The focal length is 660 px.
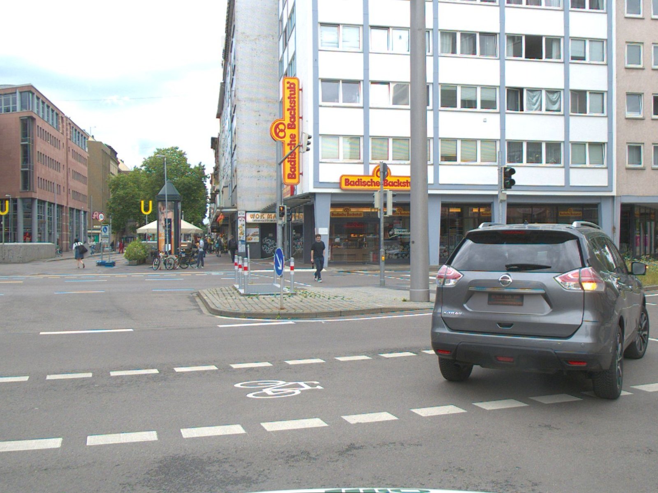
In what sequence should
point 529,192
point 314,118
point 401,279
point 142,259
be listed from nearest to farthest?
point 401,279 < point 314,118 < point 529,192 < point 142,259

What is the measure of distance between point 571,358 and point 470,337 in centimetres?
92

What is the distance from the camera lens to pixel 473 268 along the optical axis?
6.92m

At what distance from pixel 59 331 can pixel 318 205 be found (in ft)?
78.8

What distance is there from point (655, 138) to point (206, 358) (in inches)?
1467

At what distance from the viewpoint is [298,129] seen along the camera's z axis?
36.7 m

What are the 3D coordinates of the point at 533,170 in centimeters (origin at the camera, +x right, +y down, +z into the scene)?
(1146, -408, 3691)

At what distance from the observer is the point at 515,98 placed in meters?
37.2

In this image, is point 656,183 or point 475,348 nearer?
point 475,348

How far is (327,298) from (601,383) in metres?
11.4

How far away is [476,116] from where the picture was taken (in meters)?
36.3

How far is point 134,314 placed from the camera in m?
14.6

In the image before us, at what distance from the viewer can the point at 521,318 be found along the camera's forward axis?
6025 mm

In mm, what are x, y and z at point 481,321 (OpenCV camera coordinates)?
(1424, 667, 6179)

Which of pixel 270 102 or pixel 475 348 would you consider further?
pixel 270 102

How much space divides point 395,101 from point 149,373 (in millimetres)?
29867

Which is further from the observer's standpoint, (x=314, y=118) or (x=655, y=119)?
(x=655, y=119)

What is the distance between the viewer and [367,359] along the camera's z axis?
8572 millimetres

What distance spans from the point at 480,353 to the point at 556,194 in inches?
1326

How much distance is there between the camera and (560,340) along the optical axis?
5837 millimetres

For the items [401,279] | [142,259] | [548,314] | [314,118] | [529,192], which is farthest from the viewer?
[142,259]

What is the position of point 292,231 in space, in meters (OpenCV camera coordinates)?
(-2.50, -0.98, 45.51)

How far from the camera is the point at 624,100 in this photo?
42333mm
